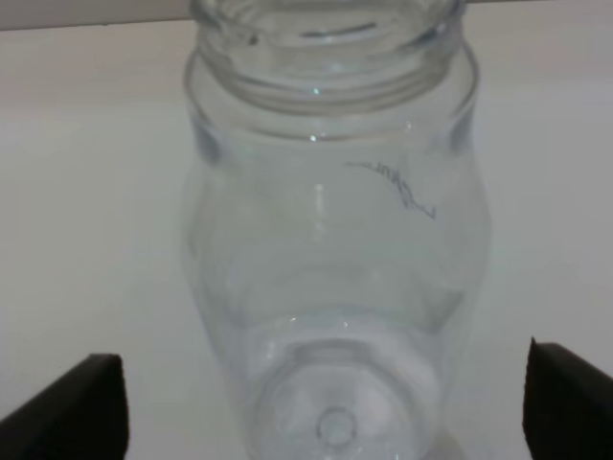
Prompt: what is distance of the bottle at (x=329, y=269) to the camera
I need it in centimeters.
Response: 23.7 cm

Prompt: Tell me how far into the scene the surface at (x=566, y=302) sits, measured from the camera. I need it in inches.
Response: 8.8 in

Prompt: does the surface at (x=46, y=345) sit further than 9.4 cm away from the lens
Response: yes

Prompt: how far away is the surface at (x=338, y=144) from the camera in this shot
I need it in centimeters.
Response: 28.9 cm

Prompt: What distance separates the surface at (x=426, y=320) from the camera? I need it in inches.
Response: 8.6 in

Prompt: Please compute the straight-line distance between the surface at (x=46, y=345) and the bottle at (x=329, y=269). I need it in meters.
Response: 0.114 m

